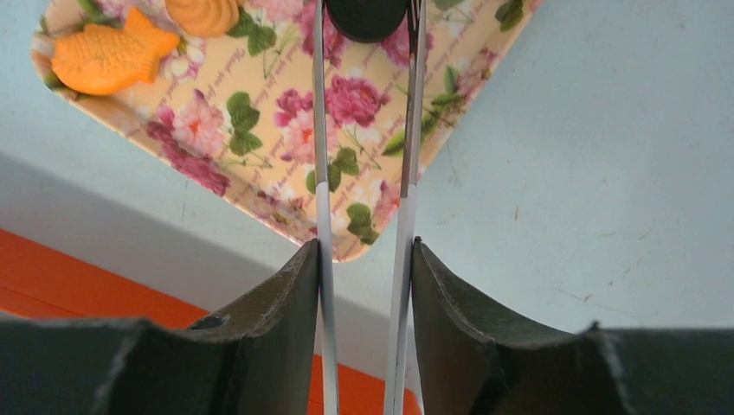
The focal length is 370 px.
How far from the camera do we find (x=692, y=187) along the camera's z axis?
10.54 inches

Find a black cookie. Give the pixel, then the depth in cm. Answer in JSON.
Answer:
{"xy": [368, 17], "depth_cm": 20.7}

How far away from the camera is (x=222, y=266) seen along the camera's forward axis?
9.38 inches

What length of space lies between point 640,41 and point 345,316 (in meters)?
0.269

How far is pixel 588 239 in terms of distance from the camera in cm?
26.5

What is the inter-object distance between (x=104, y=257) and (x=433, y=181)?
212mm

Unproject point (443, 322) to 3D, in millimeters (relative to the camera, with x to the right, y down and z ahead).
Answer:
(16, 25, 79)

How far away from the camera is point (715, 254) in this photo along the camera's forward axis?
11.01 inches

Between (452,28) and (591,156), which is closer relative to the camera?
(452,28)

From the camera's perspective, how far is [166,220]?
230mm

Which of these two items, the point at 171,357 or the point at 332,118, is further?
the point at 332,118

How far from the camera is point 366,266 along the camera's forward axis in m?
0.250

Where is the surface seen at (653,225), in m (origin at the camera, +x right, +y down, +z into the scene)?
(0.207, 0.013, 0.270)

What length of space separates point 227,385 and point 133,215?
0.708 ft

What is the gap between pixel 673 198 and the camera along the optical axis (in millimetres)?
268

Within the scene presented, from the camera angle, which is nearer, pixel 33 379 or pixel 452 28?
pixel 33 379

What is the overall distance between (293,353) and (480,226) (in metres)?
0.195

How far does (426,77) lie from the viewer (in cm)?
23.0
